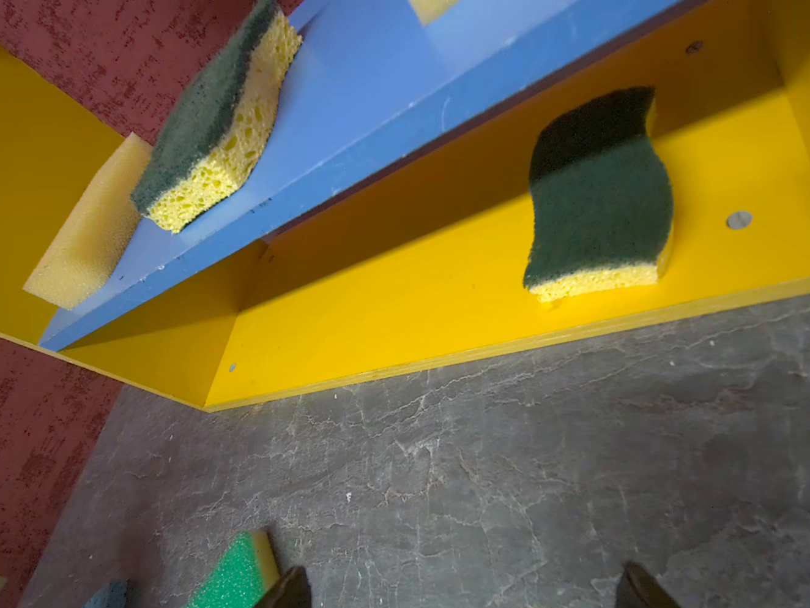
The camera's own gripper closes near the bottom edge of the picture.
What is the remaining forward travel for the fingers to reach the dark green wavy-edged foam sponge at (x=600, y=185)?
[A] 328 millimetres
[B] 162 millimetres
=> B
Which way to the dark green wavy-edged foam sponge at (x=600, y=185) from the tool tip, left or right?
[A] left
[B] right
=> B
